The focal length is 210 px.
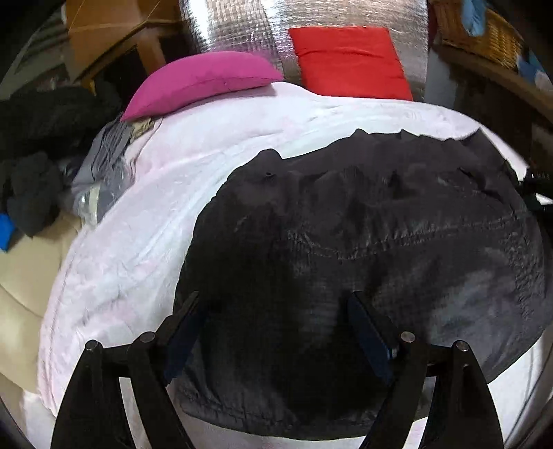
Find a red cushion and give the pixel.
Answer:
(349, 58)

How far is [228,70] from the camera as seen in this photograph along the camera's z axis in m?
0.342

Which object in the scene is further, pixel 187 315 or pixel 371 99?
pixel 371 99

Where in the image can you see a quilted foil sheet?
(241, 31)

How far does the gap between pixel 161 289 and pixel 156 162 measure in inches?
14.59

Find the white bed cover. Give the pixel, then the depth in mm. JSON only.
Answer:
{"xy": [241, 131], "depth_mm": 398}

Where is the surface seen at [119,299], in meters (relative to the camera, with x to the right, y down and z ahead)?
(-0.194, 0.077, 0.203)

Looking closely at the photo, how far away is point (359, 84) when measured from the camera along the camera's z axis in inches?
19.62

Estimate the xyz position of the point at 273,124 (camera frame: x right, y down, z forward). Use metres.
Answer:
(-0.004, -0.230, 0.392)

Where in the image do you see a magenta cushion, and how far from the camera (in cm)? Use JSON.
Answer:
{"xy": [204, 78], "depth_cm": 34.4}

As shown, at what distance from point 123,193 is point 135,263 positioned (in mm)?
280

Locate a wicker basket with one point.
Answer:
(484, 31)

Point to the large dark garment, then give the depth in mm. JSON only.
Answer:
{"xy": [363, 235], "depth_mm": 129}

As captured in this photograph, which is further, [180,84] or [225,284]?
[180,84]

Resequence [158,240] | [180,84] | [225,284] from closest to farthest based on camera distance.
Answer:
[225,284] → [158,240] → [180,84]

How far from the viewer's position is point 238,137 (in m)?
0.399

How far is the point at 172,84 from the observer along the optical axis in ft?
1.135

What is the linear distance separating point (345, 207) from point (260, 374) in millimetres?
124

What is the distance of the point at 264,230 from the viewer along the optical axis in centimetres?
14.5

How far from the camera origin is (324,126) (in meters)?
0.363

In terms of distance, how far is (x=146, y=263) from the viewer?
0.747 feet

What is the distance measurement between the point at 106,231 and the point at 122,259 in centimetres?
13.2

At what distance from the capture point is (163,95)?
35.4cm
